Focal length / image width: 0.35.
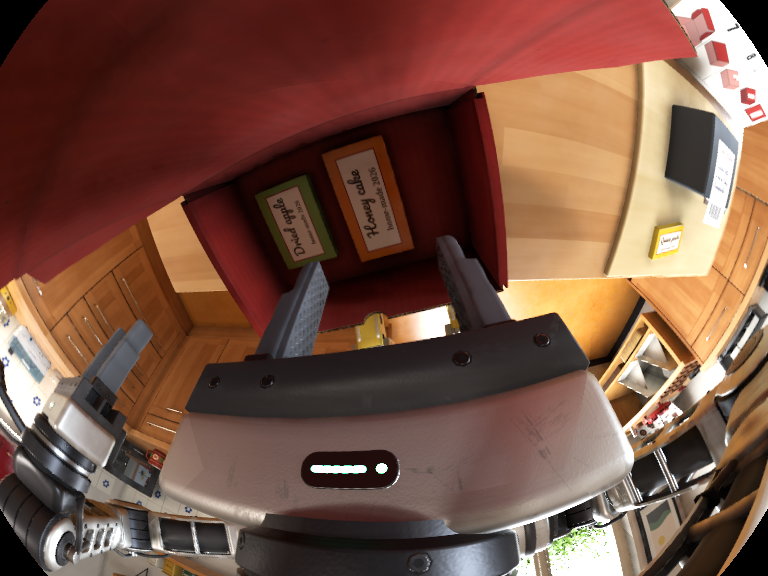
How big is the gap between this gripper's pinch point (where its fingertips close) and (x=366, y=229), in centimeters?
10.9

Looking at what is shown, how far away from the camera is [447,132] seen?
0.692 ft

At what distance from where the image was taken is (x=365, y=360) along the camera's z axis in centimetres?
6.4

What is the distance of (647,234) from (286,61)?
0.45 meters

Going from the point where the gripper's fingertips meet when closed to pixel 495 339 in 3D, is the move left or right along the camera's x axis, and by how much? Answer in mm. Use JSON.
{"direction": "right", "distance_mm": 30}

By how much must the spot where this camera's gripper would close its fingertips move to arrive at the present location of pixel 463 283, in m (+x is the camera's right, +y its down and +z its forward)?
(0.034, 0.012, -0.049)

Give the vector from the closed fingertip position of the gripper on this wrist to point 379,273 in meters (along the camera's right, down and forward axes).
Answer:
(-0.002, -0.002, 0.137)

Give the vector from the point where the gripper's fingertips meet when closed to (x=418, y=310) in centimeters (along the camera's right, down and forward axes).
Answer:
(3.2, 3.3, 7.5)

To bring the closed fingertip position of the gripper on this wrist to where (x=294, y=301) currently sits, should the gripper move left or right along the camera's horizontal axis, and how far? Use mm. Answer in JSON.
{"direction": "left", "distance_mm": 38}

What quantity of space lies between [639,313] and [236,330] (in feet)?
9.78

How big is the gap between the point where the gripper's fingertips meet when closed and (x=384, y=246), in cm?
11.3

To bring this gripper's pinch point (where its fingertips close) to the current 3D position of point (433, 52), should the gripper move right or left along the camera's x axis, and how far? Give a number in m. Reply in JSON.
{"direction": "right", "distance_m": 0.019}

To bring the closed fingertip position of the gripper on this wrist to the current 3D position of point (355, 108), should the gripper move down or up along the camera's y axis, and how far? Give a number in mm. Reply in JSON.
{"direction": "up", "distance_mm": 89}

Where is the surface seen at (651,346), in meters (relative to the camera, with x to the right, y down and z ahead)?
(1.635, 0.358, 1.014)

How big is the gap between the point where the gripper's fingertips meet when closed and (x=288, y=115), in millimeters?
93

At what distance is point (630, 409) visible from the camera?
126.6 centimetres

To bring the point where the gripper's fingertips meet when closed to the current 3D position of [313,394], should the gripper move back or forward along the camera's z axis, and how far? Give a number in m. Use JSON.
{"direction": "back", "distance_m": 0.094}

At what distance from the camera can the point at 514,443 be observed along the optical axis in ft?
0.12

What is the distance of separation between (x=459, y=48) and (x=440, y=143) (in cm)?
16.7

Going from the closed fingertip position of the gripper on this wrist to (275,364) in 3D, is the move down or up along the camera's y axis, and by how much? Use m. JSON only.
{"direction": "down", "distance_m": 0.035}
